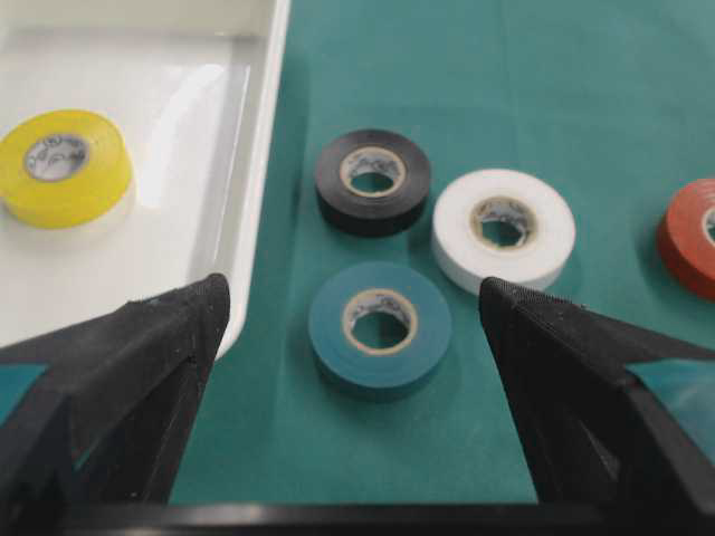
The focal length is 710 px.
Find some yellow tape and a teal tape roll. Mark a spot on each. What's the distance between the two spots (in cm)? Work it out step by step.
Yellow tape: pixel (65, 166), depth ≈ 41.0 cm
Teal tape roll: pixel (371, 287), depth ≈ 36.3 cm
Gap across the image ≈ 18.8 cm
Depth gap = 41.0 − 36.3 = 4.7 cm
Straight-line distance = √(gap across the image² + depth gap²) = √(18.8² + 4.7²) = 19.4 cm
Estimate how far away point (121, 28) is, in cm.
49.4
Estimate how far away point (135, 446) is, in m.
0.131
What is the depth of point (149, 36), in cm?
49.1
